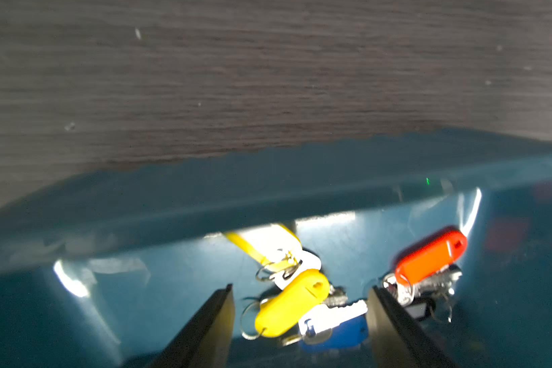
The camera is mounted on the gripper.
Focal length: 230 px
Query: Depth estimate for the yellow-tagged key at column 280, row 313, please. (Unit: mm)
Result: 124 mm.
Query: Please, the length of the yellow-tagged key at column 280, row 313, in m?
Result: 0.048 m.
